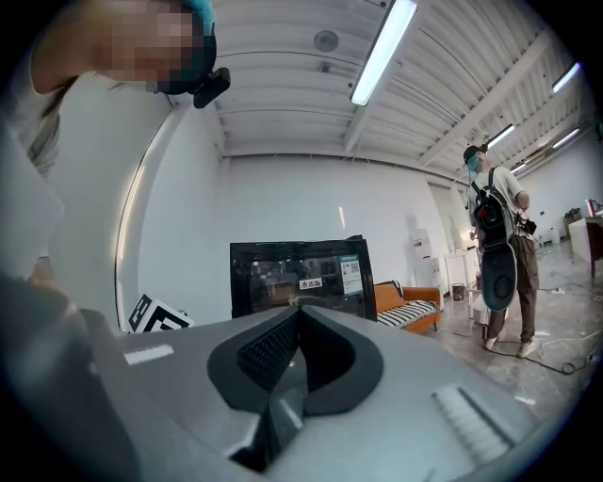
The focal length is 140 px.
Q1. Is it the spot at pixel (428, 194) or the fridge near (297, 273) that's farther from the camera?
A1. Of the two, the spot at pixel (428, 194) and the fridge near (297, 273), the farther is the spot at pixel (428, 194).

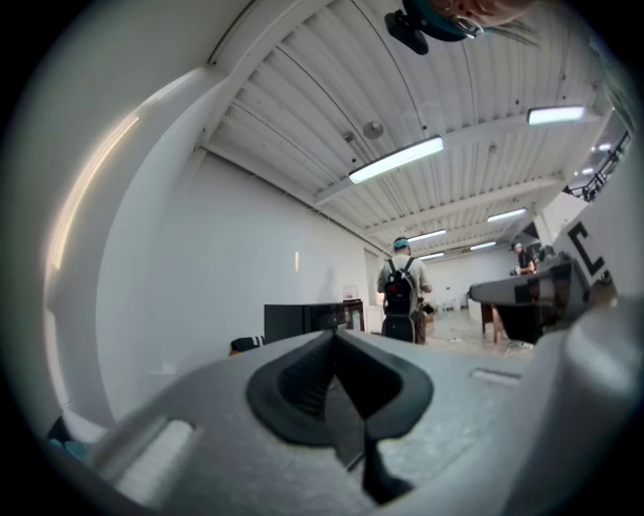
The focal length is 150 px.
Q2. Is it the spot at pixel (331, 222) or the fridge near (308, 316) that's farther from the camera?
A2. Of the two, the spot at pixel (331, 222) and the fridge near (308, 316), the farther is the spot at pixel (331, 222).

